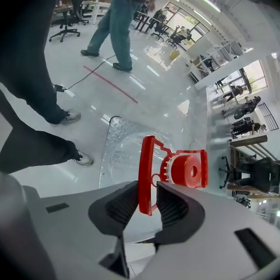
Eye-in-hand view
Which one is deeper in the image, the surface at <196, 84> or the surface at <79, 143>? Answer in a sentence.
It's the surface at <196, 84>.
Depth to the surface at <179, 142>, please. [centimeters] Answer in a sentence.
The surface at <179, 142> sits about 108.4 centimetres away.
Guess how far the surface at <102, 176> is from the lens. [centimeters] Tell me briefly.
50.1 centimetres from the camera.
Would you say the surface at <193, 129> or the surface at <112, 101> is farther from the camera? Answer in a sentence.
I'd go with the surface at <193, 129>.
How far would I have to move to get from the surface at <193, 129> to the surface at <79, 143> in a straight line? [centimeters] Answer in a sentence.
That's roughly 161.6 centimetres.
